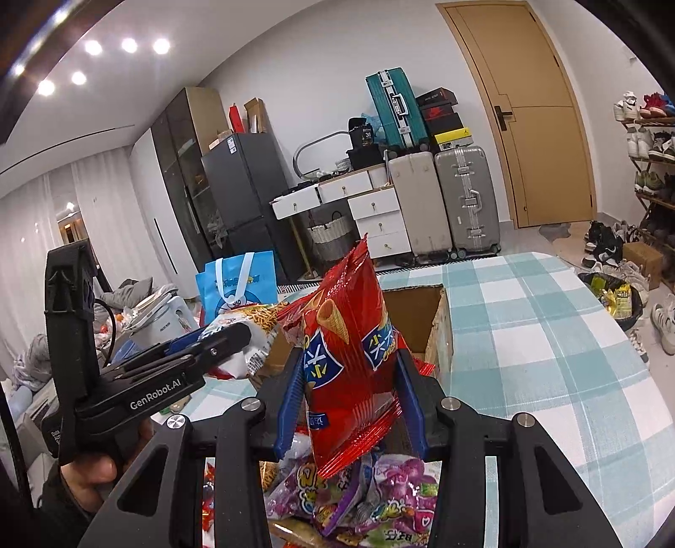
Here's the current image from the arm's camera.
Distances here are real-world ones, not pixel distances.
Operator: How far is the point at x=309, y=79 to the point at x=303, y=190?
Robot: approx. 1.26 meters
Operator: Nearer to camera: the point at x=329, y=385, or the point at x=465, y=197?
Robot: the point at x=329, y=385
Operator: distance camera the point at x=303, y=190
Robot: approx. 2.05 meters
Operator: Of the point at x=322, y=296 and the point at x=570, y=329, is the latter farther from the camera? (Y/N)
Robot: Y
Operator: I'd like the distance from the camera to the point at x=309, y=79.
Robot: approx. 1.90 meters
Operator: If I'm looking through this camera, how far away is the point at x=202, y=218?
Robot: approx. 2.56 meters
